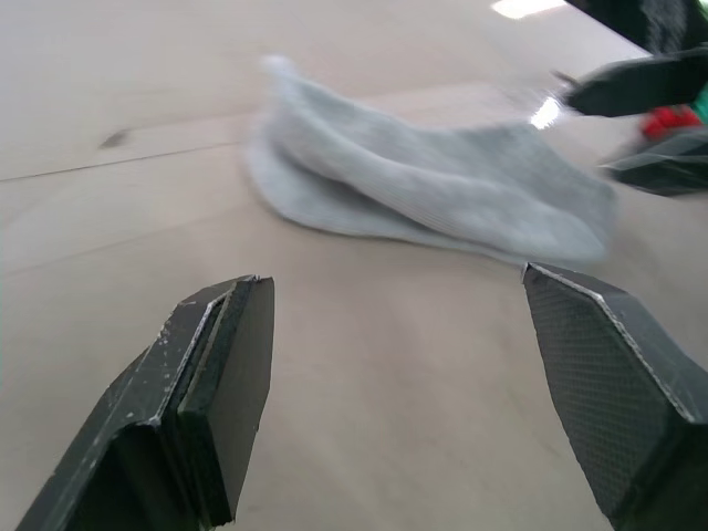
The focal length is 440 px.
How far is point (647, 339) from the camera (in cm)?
6.4
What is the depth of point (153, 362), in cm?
6.2
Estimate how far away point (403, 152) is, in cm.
22.8
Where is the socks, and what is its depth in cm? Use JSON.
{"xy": [433, 194], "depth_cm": 19.8}
